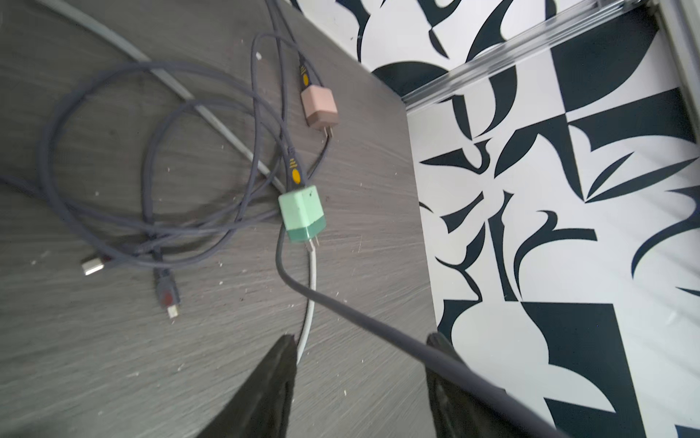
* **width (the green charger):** 0.041 m.
